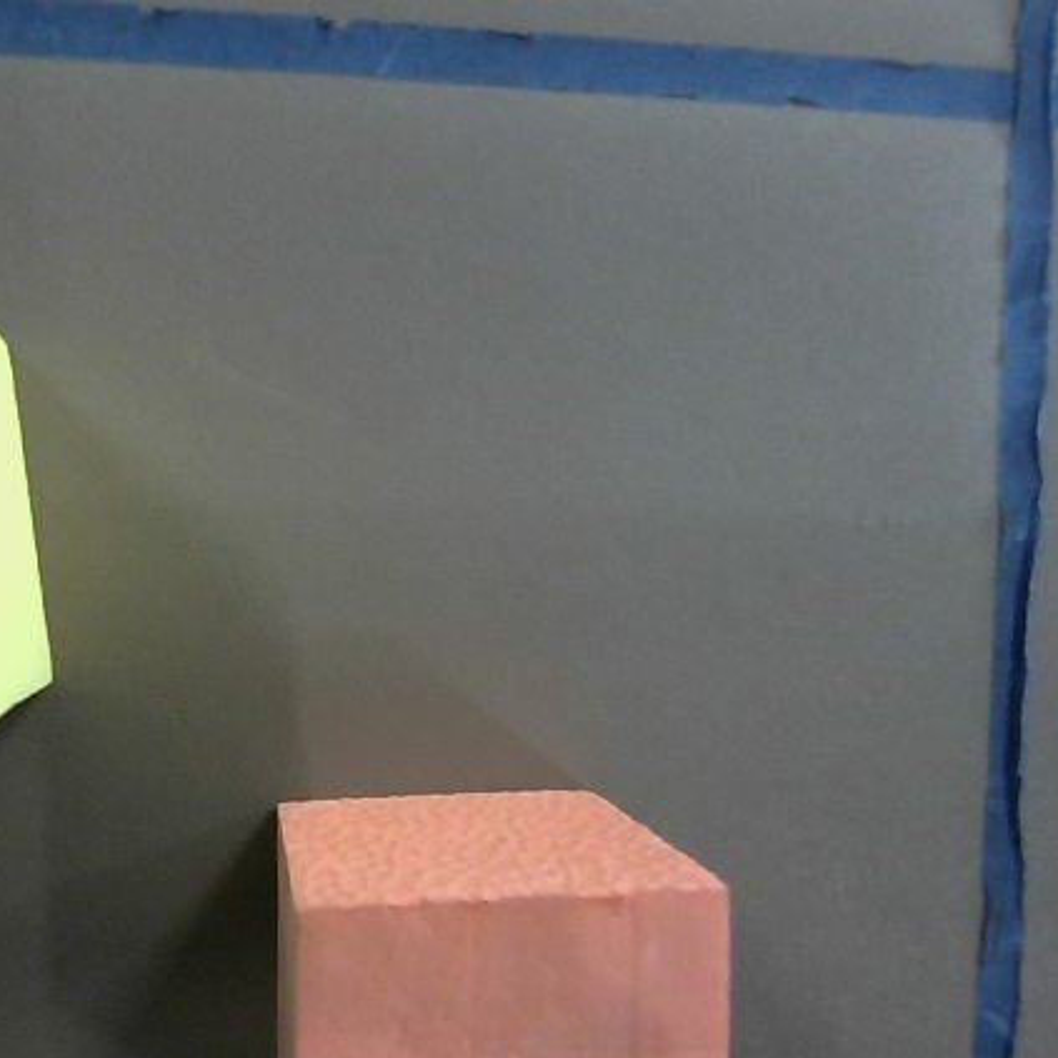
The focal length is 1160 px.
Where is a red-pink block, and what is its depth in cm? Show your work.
Pixel: (506, 956)
Opposite edges: (281, 995), (726, 995)
Apparent span = 726 − 281 = 445 px
Actual span ≈ 5.9 cm
Distance from the camera = focal length × actual span ÷ apparent span = 1160 × 5.9 ÷ 445 = 15.4 cm
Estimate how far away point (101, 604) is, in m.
0.202
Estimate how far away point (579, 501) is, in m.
0.213
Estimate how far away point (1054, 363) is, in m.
0.224
